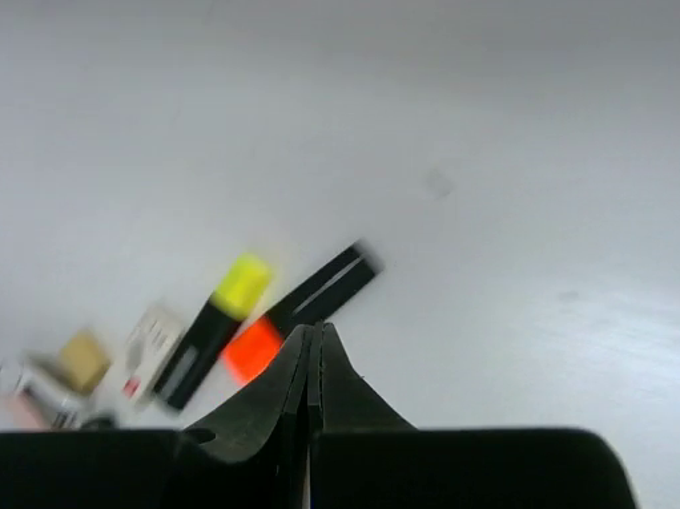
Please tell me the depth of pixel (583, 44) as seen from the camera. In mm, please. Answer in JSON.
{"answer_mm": 319}
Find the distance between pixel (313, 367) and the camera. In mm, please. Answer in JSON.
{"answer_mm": 107}
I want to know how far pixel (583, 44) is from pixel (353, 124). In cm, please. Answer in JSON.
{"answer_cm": 14.7}
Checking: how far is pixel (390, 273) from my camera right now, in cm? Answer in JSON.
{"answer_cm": 31.0}
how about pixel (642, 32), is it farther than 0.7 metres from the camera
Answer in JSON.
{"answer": false}
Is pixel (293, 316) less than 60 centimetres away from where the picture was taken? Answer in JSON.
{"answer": true}
